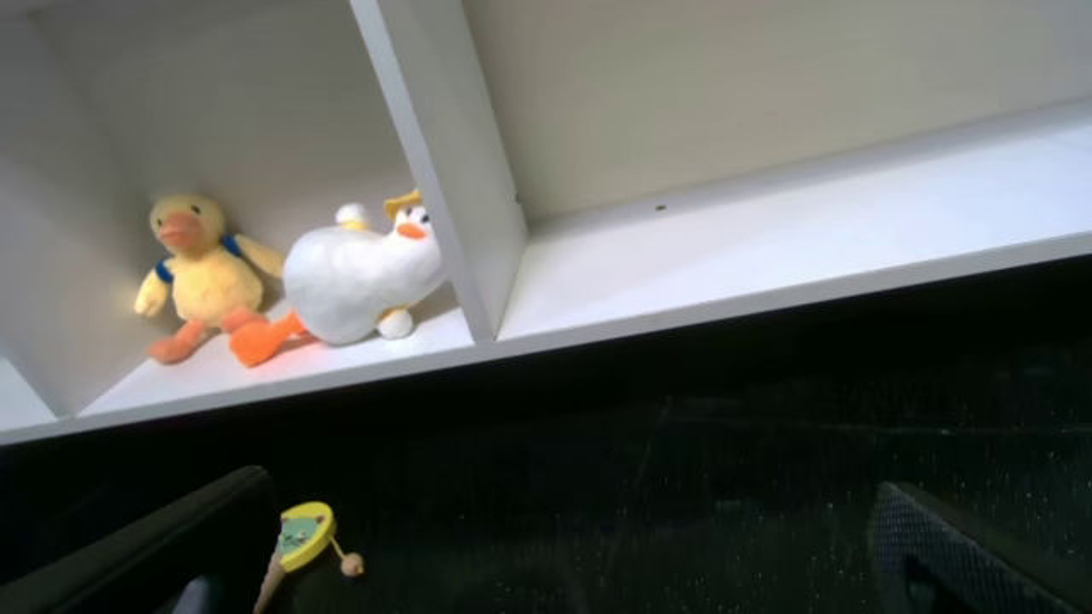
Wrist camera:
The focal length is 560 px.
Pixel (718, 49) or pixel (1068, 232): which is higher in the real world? pixel (718, 49)
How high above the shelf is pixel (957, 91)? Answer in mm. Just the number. 25
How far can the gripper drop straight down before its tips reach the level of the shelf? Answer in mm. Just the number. 81
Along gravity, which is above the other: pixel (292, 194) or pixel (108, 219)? pixel (108, 219)
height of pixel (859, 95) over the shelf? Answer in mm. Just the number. 40
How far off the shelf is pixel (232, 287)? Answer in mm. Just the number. 33
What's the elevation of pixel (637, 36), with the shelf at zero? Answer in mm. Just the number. 125
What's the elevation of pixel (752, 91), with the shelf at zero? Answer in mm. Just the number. 63
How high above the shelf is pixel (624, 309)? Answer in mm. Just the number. 0
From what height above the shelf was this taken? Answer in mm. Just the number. 151
